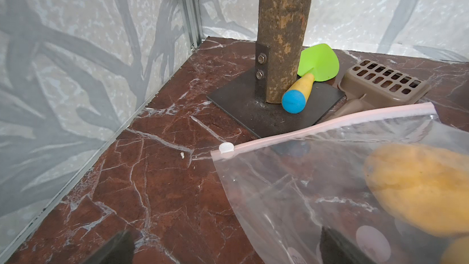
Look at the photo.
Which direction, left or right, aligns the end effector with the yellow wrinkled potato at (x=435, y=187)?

right

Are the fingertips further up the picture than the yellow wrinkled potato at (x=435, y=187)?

no

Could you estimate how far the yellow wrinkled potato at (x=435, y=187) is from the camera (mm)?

129 millimeters

